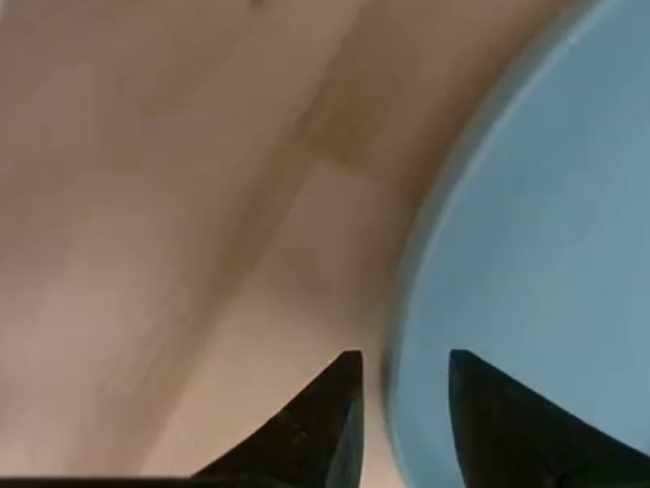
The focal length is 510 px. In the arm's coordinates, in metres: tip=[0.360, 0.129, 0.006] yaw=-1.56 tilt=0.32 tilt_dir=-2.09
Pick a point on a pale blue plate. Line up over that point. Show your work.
Pale blue plate: at (638, 262)
Spot straight below the gripper: (389, 323)
Error right in the image ≈ 0.069 m
Error up in the image ≈ 0.008 m
Image right, in the arm's axes = (cos(yaw), sin(yaw)) = (cos(-1.56), sin(-1.56)) = (0.011, -1.000)
Image up, in the arm's axes = (-sin(yaw), cos(yaw)) = (1.000, 0.011)
Move = error right × image right + error up × image up = 0.069 × (0.011, -1.000) + 0.008 × (1.000, 0.011) = (0.009, -0.069) m
New position = tip + move = (0.360, 0.129) + (0.009, -0.069) = (0.369, 0.060) m
Length of the move = √(0.009² + (-0.069)²) = 0.070 m
Lined up already (within 0.02 m)? 0.070 ≥ 0.02, so no
